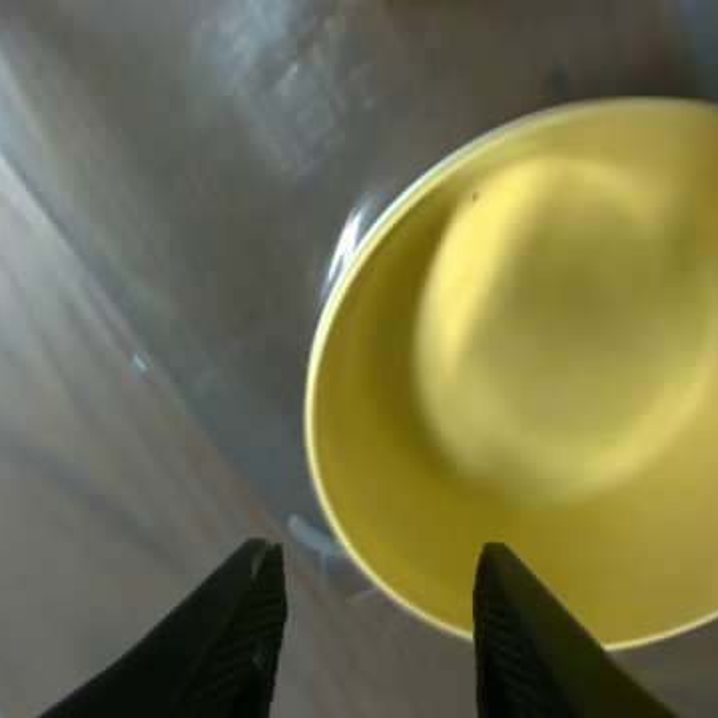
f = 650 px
In image terms, is the yellow bowl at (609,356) left of the end effector?
Answer: no
Going 60 millimetres along the direction the fingers point: short of the yellow bowl still?
Answer: yes
